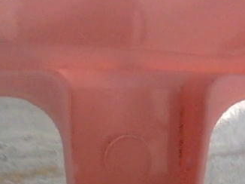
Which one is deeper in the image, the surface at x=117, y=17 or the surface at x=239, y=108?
the surface at x=239, y=108
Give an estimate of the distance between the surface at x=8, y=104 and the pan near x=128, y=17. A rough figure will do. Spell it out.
fourteen centimetres
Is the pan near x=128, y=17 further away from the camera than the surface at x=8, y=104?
no
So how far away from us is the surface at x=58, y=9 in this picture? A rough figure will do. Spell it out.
eight centimetres
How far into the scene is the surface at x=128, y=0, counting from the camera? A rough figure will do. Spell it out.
eight centimetres
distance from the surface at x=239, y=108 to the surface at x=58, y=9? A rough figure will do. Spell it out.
seventeen centimetres
